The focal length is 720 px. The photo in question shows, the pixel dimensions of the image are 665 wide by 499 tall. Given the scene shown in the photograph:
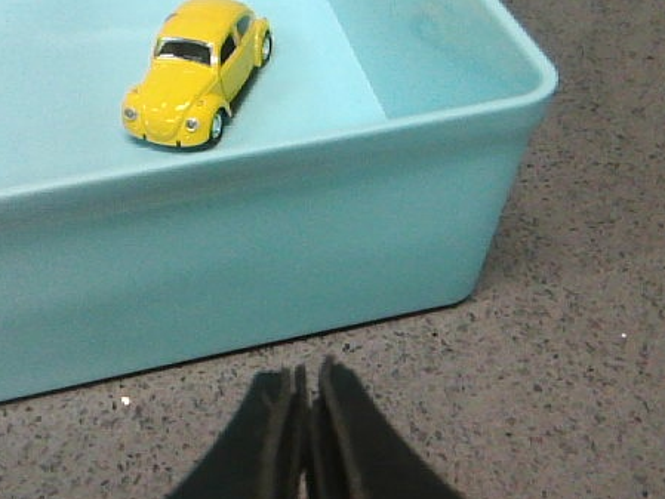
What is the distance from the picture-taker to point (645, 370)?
0.262 meters

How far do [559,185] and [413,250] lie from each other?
11.5cm

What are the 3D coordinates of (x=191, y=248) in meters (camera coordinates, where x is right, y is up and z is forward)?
(-0.042, 0.000, 0.214)

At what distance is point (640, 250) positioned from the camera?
300 millimetres

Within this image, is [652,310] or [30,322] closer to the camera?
[30,322]

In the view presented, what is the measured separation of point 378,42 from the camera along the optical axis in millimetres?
353

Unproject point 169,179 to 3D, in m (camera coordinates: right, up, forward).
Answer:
(-0.043, 0.018, 0.190)

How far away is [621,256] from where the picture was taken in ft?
0.977

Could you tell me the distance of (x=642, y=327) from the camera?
0.900 feet

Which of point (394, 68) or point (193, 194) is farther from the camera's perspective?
point (394, 68)

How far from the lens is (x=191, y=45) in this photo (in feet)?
1.110

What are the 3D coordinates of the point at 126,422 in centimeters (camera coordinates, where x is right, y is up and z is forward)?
(-7.2, -6.0, 25.0)

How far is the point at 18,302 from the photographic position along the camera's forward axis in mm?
214

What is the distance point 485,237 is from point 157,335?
0.116 meters

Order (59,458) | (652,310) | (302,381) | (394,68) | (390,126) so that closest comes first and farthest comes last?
(302,381) → (390,126) → (59,458) → (652,310) → (394,68)

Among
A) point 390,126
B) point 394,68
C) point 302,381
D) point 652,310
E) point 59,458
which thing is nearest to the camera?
point 302,381

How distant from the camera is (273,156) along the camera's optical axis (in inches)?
7.59

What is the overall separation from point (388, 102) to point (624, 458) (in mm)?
190

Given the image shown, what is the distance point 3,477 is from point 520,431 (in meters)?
0.173

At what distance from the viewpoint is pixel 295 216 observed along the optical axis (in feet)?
0.705

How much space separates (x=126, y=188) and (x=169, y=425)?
98 mm

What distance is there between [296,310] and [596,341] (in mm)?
111

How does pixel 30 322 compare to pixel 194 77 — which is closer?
pixel 30 322
